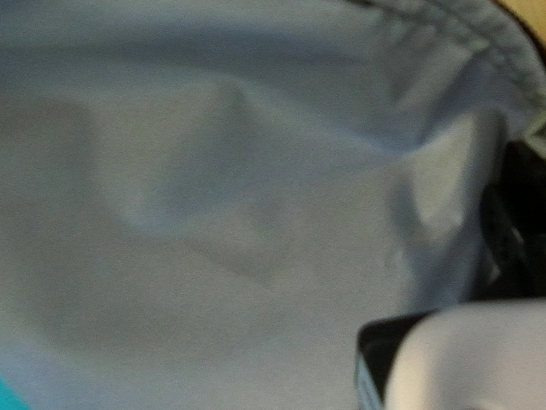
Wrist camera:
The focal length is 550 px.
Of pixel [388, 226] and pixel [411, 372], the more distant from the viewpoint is pixel [388, 226].
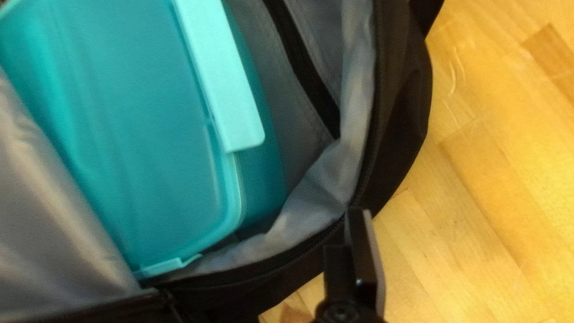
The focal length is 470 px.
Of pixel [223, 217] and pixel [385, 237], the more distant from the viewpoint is pixel [385, 237].
